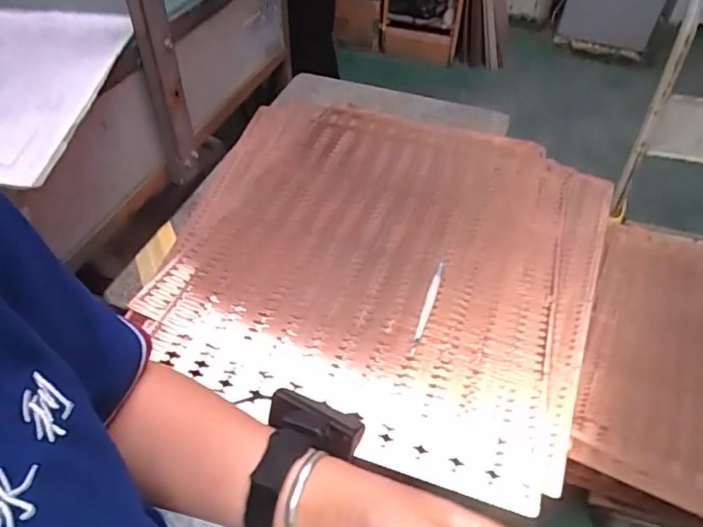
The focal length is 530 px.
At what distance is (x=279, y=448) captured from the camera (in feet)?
1.129

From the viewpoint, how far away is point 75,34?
0.585 meters

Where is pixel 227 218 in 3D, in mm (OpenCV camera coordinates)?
(-157, -57, 675)

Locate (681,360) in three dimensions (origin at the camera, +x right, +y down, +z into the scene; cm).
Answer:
(53.7, 15.8, 85.5)

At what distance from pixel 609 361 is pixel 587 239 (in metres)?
0.276

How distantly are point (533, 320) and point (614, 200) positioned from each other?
26.20 inches

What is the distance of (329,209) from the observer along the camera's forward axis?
69.6 cm

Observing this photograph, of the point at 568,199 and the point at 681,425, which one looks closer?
the point at 568,199

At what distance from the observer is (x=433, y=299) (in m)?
0.593

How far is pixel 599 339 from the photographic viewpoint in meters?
0.862

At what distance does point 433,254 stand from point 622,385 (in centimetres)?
41.4

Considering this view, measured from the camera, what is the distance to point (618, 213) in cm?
114.8

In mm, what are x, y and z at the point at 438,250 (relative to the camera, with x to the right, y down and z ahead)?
(108, -16, 652)

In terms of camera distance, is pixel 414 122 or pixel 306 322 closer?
pixel 306 322

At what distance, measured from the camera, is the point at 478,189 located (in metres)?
0.745

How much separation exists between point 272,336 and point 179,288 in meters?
0.128

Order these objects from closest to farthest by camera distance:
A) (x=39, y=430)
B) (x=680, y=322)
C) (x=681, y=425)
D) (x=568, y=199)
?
(x=39, y=430), (x=568, y=199), (x=681, y=425), (x=680, y=322)

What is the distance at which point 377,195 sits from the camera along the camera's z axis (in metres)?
0.717

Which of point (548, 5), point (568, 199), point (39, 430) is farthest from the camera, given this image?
point (548, 5)

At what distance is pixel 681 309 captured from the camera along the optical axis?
929 millimetres

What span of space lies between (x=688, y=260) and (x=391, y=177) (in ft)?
2.195

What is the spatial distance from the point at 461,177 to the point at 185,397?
1.712 feet

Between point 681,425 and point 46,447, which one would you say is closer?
point 46,447
